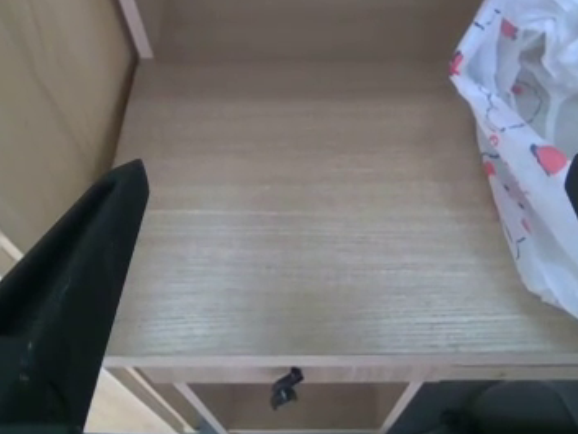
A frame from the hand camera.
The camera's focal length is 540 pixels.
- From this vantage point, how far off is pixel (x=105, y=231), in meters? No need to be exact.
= 0.11
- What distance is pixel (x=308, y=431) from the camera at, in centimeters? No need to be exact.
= 98
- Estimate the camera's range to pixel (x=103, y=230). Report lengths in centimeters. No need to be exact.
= 11
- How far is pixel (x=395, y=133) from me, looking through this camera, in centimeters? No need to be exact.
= 53
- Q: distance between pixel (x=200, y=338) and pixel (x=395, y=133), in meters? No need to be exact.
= 0.27
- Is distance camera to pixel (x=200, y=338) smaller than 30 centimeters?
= nope
